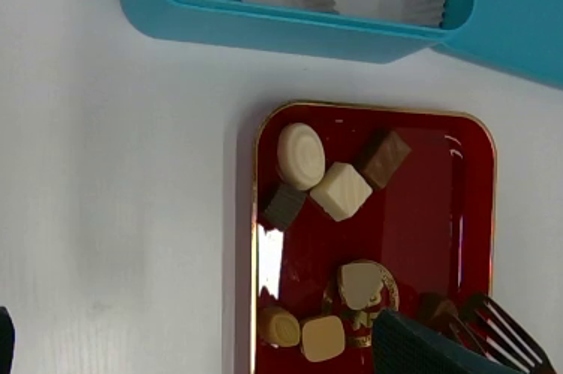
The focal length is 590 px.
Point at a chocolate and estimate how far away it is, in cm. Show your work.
Position in the image: (324, 335)
Edge pixels: (323, 316), (323, 361)
Apparent span = 361 - 316 = 45 px
Physical span: about 2.7 cm
Distance from the camera = focal length * physical span / apparent span = 590 * 2.7 / 45 = 35.4 cm
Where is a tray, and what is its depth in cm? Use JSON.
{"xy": [431, 225], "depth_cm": 38.0}
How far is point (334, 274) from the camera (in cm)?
35.9
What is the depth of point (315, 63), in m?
0.35
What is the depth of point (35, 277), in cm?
30.7
